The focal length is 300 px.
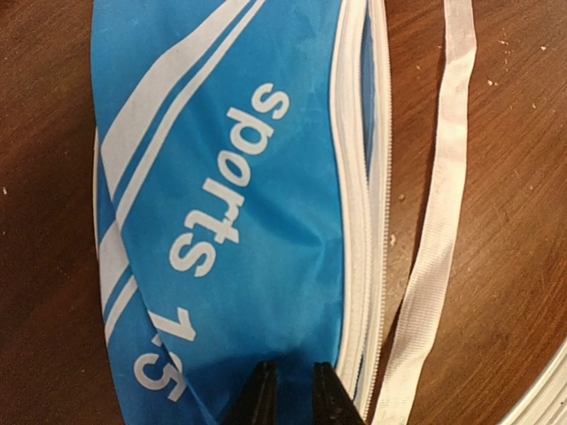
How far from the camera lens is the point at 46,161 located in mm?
109

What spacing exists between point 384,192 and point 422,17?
117mm

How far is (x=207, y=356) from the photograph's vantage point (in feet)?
0.310

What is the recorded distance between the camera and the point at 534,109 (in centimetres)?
14.6

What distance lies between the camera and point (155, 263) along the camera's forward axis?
9.6 centimetres

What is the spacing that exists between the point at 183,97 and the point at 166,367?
0.335 feet

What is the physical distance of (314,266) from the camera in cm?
10.3

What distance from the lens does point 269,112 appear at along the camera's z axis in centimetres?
10.8

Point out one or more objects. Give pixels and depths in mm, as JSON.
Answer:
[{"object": "bag", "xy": [221, 176], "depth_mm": 103}]

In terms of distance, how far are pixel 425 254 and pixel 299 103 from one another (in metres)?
0.088

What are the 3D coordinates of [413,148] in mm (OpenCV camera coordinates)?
(58, -35, 131)

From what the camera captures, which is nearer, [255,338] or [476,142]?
[255,338]

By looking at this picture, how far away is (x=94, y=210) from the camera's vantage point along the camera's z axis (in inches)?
4.38

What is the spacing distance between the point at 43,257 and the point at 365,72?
17.2 centimetres

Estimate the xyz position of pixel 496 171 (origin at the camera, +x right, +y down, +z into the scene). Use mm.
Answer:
(115, -28, 138)

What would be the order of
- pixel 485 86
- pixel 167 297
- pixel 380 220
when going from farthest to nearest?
1. pixel 485 86
2. pixel 380 220
3. pixel 167 297

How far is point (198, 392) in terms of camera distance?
92mm

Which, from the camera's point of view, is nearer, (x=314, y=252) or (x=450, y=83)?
(x=314, y=252)
